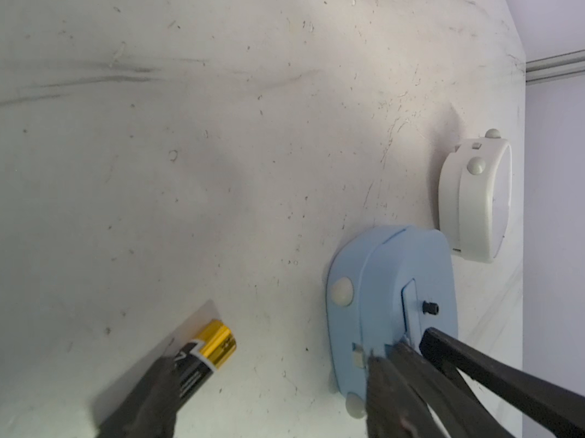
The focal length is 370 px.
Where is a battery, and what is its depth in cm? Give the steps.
Location: (206, 351)
Endpoints: (183, 346), (212, 374)
Size in the image = sqrt((212 - 183)^2 + (374 - 346)^2) = 40 px
Actual size ≈ 1.3 cm
Distance from the camera = focal length * actual size / size in the image = 370 * 1.3 / 40 = 12.0 cm
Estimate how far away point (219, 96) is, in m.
0.154
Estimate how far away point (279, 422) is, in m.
0.172
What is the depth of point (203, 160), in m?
0.147
